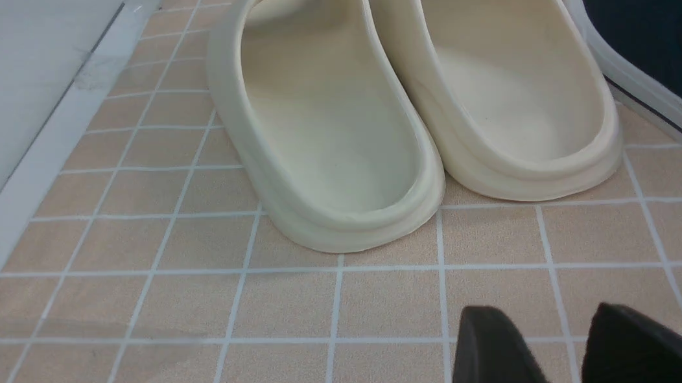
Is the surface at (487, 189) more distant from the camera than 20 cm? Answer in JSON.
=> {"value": true}
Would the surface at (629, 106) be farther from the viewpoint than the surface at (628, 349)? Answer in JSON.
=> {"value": true}
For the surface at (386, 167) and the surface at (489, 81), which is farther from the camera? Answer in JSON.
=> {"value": "surface at (489, 81)"}
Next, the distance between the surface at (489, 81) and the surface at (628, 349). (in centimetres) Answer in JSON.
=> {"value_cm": 26.7}
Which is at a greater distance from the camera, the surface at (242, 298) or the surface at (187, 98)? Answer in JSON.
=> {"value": "surface at (187, 98)"}
